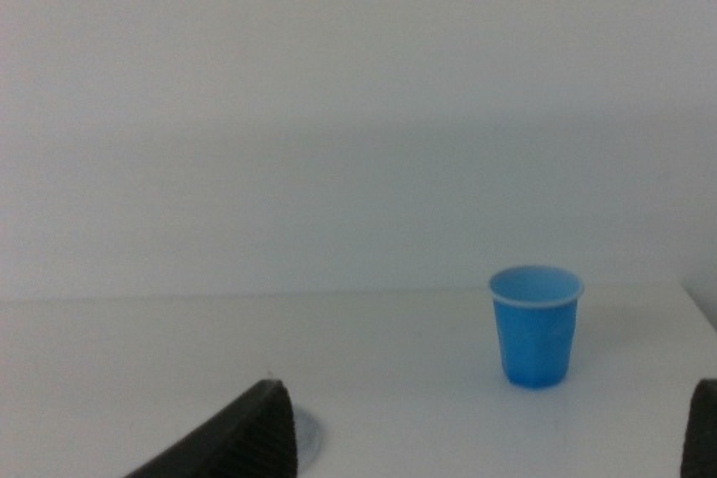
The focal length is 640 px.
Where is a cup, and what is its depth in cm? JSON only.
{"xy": [543, 311], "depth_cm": 44.4}
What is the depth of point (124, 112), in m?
0.60
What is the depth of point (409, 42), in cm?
57.3
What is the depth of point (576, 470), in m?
0.40
